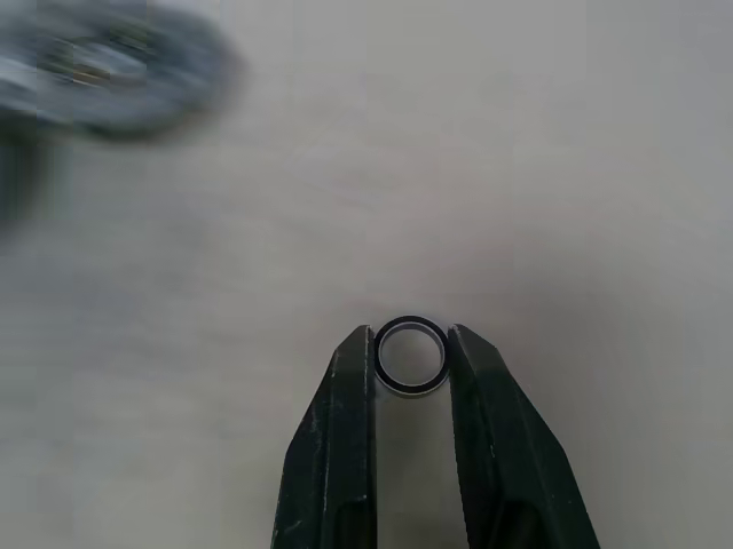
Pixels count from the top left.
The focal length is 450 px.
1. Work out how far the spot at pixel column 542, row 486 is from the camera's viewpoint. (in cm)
about 6.2 cm
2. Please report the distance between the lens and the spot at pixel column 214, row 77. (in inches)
about 5.5 in
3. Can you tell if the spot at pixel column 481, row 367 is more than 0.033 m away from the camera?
yes
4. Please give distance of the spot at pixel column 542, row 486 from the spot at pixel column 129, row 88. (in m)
about 0.147 m
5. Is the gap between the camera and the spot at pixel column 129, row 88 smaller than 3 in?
no
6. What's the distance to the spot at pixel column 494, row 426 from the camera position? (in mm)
about 71 mm
